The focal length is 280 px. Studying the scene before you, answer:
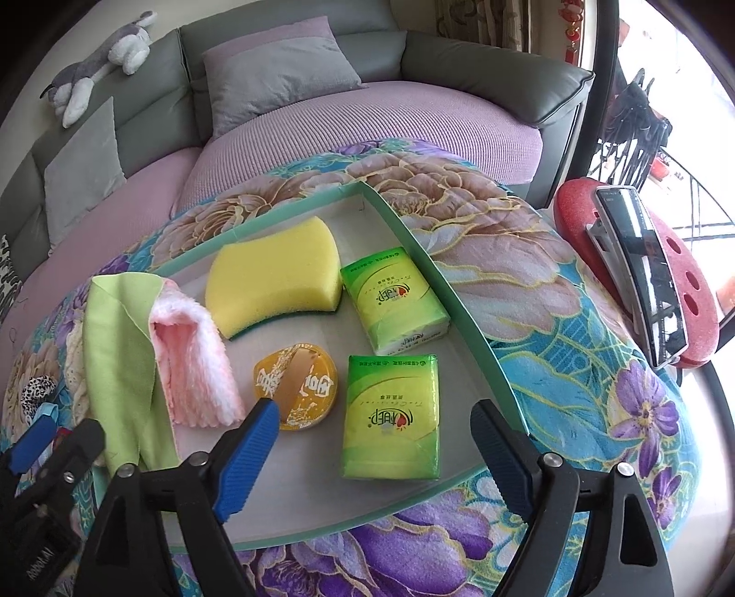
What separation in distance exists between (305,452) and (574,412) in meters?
0.156

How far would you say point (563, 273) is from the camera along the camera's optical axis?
172 mm

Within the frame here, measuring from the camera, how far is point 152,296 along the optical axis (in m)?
0.125

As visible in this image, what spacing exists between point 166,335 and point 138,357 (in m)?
0.029

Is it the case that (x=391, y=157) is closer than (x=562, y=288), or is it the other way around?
(x=562, y=288)

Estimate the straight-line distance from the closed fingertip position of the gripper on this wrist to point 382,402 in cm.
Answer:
0.4

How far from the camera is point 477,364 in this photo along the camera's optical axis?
0.145 m

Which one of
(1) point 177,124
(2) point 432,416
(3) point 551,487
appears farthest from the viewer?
(1) point 177,124

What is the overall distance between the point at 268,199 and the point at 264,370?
0.711 feet

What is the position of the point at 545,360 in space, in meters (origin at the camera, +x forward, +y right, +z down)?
(0.144, 0.102, 0.022)

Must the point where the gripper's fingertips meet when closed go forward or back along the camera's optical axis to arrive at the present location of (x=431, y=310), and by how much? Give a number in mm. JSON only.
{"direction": "forward", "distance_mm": 27}

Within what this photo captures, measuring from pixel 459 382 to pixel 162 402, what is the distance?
0.168 metres

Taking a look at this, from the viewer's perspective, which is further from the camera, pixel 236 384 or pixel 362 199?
pixel 362 199

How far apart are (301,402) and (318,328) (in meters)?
0.057

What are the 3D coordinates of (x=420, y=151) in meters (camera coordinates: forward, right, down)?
(0.305, 0.060, -0.218)

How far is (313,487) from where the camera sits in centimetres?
13.4

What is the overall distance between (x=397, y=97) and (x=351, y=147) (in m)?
0.288

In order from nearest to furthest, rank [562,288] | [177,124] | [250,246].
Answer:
[562,288]
[250,246]
[177,124]

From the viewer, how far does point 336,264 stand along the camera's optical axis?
176mm

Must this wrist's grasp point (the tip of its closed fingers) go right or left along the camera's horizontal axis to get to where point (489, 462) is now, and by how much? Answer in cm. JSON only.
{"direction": "right", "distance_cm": 4.1}

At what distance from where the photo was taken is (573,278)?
0.172 meters

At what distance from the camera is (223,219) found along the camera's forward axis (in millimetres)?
277

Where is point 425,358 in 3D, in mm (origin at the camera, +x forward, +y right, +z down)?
(143, 27, 17)

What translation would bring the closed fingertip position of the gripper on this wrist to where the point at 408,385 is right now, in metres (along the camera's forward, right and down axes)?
(0.005, 0.016, -0.007)

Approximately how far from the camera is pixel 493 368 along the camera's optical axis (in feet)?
0.438

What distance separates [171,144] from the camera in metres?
0.585
